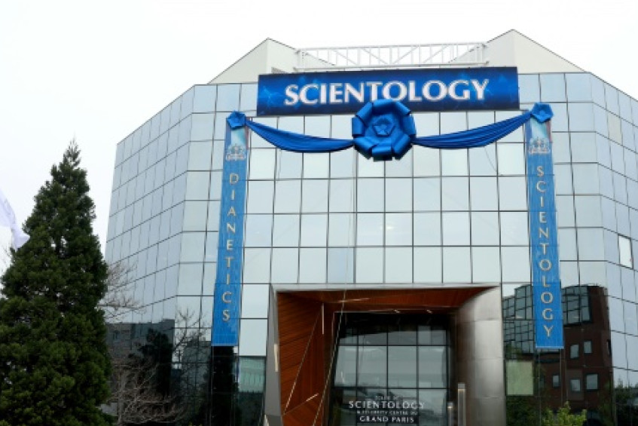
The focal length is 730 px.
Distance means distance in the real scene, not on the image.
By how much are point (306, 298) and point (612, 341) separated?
13915mm

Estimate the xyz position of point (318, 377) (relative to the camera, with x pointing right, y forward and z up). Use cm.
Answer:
(-3, 3397, -771)

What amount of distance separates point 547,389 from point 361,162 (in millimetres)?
13610

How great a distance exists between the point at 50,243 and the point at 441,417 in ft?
62.7

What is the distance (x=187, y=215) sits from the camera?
3642 centimetres

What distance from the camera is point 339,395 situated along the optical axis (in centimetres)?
3420

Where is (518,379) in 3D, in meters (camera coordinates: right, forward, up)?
(8.73, 31.41, -7.27)

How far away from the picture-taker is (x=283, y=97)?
24634 mm

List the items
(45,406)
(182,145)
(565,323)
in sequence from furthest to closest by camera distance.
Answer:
(182,145) → (565,323) → (45,406)

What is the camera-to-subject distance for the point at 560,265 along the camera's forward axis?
108 feet

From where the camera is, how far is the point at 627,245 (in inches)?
1361

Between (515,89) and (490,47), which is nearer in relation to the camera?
(515,89)

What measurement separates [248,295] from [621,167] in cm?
1943

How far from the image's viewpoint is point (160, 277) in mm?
36895

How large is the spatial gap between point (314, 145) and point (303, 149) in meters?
0.45

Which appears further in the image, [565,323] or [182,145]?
[182,145]

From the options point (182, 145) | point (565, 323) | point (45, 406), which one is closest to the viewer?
point (45, 406)

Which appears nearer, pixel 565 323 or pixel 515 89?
pixel 515 89

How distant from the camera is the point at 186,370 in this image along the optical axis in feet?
111

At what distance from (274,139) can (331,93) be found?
2.96 meters

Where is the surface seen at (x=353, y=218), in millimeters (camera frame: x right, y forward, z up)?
(1588, 33390, -248)

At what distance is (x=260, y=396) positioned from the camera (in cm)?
3246

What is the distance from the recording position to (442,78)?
24.0 metres
